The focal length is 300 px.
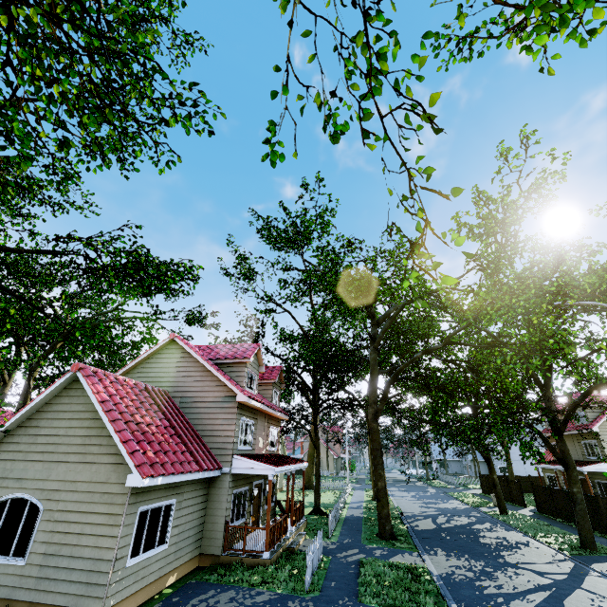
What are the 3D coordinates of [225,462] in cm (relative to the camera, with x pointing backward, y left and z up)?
(-1329, 343, -696)

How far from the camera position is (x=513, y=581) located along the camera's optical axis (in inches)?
457

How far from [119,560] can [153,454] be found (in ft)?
8.46

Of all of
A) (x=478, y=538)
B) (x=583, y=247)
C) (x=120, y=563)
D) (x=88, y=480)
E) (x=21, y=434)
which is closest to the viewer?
(x=120, y=563)

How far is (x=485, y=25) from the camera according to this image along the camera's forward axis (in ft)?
19.0

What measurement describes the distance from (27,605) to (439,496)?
125 feet

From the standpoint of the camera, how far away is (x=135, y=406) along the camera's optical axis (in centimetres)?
1139

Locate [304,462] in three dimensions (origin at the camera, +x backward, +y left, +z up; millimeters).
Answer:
(-18750, -88, -9814)

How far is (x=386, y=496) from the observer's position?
17.4m

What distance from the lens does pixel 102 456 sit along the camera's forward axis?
932 centimetres

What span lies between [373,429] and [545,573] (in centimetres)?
906

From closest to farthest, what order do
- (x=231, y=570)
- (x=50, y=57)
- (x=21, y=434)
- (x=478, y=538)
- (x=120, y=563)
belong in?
(x=50, y=57) → (x=120, y=563) → (x=21, y=434) → (x=231, y=570) → (x=478, y=538)

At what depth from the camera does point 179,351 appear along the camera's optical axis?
16094mm

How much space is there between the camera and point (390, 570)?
1177cm

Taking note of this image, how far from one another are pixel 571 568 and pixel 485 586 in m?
5.49

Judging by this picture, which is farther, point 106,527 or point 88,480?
point 88,480

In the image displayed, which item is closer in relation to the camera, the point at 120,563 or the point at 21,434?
the point at 120,563

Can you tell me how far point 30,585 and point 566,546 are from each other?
22849 millimetres

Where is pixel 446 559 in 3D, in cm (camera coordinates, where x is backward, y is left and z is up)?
(-1398, -658, -1178)

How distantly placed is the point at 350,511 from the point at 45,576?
69.3ft

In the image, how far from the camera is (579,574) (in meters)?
12.5

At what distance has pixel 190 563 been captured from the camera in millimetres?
11344

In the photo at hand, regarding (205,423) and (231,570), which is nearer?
(231,570)
